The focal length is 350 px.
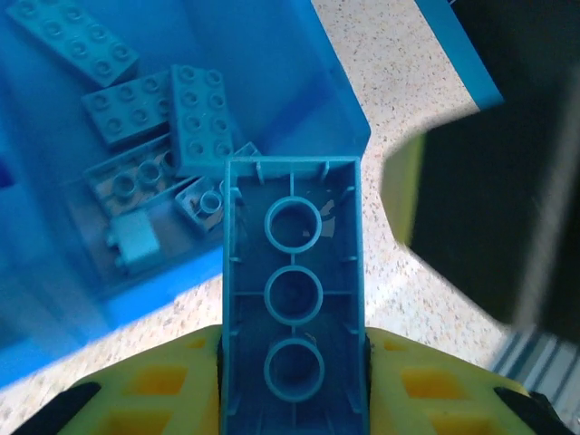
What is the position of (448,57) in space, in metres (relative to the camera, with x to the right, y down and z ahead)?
(0.176, -0.177, 0.388)

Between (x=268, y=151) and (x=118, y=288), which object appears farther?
(x=268, y=151)

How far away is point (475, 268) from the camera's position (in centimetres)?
8.7

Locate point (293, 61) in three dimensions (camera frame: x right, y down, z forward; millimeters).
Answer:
(2, -82, 184)

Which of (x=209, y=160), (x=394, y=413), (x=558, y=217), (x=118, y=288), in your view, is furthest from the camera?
(x=209, y=160)

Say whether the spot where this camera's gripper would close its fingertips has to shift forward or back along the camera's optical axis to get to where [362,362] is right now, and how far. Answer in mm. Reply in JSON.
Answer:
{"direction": "back", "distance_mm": 17}

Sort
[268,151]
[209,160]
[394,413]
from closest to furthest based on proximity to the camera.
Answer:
[394,413] → [209,160] → [268,151]

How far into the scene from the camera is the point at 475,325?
333mm

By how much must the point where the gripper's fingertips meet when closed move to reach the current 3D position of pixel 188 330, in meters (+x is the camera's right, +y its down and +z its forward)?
(-0.067, 0.039, 0.135)

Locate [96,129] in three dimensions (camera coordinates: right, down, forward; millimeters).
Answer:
(-121, -55, 220)

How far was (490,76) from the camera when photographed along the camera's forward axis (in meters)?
0.428

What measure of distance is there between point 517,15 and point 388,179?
390 millimetres

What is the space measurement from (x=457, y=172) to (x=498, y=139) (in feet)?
0.040

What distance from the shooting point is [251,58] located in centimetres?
21.3

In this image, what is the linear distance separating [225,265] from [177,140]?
0.478 ft

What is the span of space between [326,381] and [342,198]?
43 millimetres

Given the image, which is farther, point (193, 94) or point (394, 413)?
point (193, 94)

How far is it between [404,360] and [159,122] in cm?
20.2

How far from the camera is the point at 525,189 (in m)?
0.077

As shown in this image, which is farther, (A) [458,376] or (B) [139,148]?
(B) [139,148]

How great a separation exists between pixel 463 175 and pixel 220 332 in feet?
0.234

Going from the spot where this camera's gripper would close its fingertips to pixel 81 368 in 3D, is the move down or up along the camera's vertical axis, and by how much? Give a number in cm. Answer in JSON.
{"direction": "down", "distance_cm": 5.3}

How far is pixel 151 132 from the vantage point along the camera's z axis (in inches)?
8.83

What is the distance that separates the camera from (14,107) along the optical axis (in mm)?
202

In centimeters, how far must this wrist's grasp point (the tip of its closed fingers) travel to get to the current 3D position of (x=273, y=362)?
1.6

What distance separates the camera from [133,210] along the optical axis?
0.202 metres

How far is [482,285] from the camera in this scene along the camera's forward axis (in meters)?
0.086
